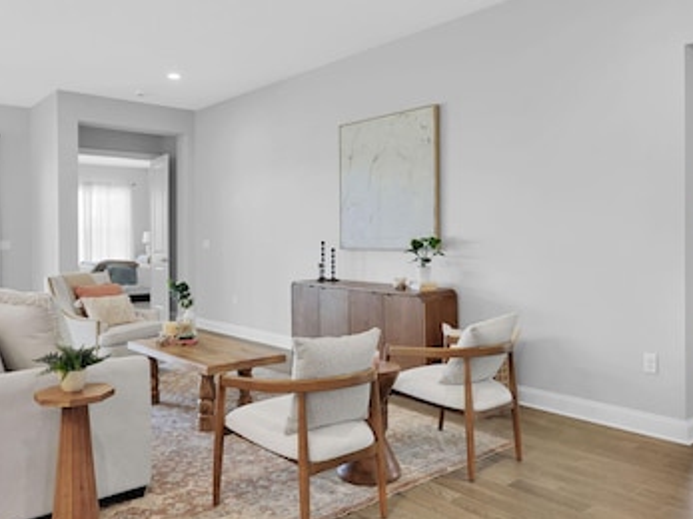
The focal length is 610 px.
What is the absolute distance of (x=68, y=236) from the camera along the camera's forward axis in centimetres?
678

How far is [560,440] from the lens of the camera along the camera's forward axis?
366 centimetres

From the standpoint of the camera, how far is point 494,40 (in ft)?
14.6

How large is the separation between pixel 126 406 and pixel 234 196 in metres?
4.70

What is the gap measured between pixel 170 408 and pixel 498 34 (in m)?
3.56

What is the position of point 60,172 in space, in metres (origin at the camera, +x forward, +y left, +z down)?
(6.68, 3.18, -0.97)

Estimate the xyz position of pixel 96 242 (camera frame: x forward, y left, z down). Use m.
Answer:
(11.58, 4.79, -0.34)

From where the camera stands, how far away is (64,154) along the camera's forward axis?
670 cm

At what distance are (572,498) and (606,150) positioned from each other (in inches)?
83.3

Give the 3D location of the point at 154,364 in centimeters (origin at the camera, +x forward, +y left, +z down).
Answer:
(463, 146, 79)

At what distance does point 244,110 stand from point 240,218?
49.6 inches

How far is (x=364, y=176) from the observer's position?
18.0 feet

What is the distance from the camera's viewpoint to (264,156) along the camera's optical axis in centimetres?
676

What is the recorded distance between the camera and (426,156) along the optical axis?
4903mm

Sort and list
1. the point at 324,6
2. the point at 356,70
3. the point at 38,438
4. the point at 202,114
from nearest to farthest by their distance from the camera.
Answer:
the point at 38,438 < the point at 324,6 < the point at 356,70 < the point at 202,114

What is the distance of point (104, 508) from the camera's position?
2.75m

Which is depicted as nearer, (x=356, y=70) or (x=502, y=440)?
(x=502, y=440)

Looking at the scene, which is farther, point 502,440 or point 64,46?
point 64,46

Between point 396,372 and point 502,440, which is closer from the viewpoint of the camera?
point 396,372

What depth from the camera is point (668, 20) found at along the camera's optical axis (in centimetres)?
353

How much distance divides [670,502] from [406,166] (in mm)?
3082

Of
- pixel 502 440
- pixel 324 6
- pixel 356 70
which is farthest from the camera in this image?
pixel 356 70

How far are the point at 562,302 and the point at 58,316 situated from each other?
121 inches
